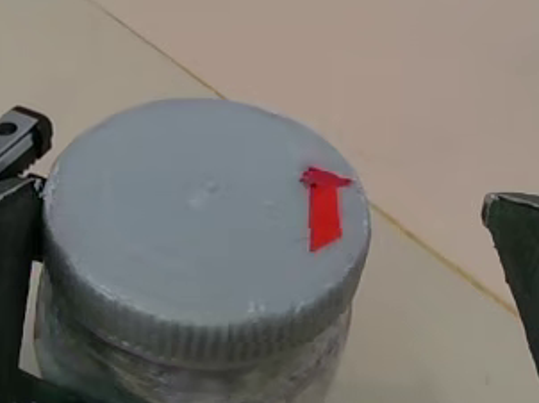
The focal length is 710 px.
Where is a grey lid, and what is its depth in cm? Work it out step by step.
Location: (179, 257)
Edge pixels: (45, 231), (368, 231)
Size in the image = 368 - 45 = 323 px
True size ~ 4.5 cm
Depth = focal length * true size / size in the image = 710 * 4.5 / 323 = 9.9 cm
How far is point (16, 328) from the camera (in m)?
0.086
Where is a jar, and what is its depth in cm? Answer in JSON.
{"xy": [195, 295], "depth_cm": 9.1}
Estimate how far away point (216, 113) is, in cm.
10.8
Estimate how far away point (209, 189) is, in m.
0.099
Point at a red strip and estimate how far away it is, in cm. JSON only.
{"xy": [325, 227], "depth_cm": 10.1}
